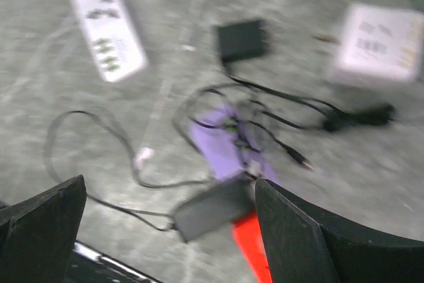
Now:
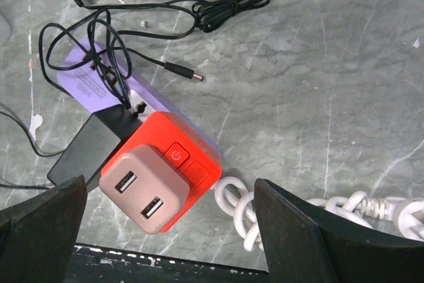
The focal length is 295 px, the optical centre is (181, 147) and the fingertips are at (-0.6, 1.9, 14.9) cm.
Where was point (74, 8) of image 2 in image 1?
[216, 73]
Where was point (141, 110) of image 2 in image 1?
[254, 178]
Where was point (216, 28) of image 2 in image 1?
[335, 130]
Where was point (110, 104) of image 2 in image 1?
[232, 166]
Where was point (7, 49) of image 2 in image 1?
[143, 85]
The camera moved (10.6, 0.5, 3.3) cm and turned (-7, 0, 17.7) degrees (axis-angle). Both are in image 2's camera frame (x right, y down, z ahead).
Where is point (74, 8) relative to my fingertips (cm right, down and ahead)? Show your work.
In image 1: (216, 73)
Lens distortion: small
Corrected for the turn = (216, 73) rotated by (7, 0, -17.7) degrees = (187, 26)
Disparity in x = 187 − 74 = 113 px
Pixels from centre = 187 − 181 = 6 px
Depth = (focal length × move right − pixels from centre × move ahead) ÷ disparity = (295 × 10.6 − 6 × 3.3) ÷ 113 = (3127 − 19.8) ÷ 113 = 3107.2 ÷ 113 = 27.5 cm
Right of the camera = (x − centre x) × depth ÷ focal length = (74 − 181) × 27.5 ÷ 295 = -10.0 cm
Down from the camera = (y − centre y) × depth ÷ focal length = (8 − 147) × 27.5 ÷ 295 = -13.0 cm
From the fingertips = (right, down, depth) − fingertips = (-10.0, -13.0, 27.5) − (-0.6, 1.9, 14.9) = (-9.4, -14.9, 12.6) cm
Between the fingers? no
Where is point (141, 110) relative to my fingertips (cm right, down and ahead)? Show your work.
In image 1: (254, 178)
Lens distortion: small
Corrected for the turn = (254, 178) rotated by (7, 0, -17.7) degrees = (254, 119)
Disparity in x = 254 − 141 = 113 px
Pixels from centre = 254 − 181 = 73 px
Depth = (focal length × move right − pixels from centre × move ahead) ÷ disparity = (295 × 10.6 − 73 × 3.3) ÷ 113 = (3127 − 240.9) ÷ 113 = 2886.1 ÷ 113 = 25.5 cm
Right of the camera = (x − centre x) × depth ÷ focal length = (141 − 181) × 25.5 ÷ 295 = -3.5 cm
Down from the camera = (y − centre y) × depth ÷ focal length = (110 − 147) × 25.5 ÷ 295 = -3.2 cm
From the fingertips = (right, down, depth) − fingertips = (-3.5, -3.2, 25.5) − (-0.6, 1.9, 14.9) = (-2.9, -5.1, 10.6) cm
Between the fingers? no
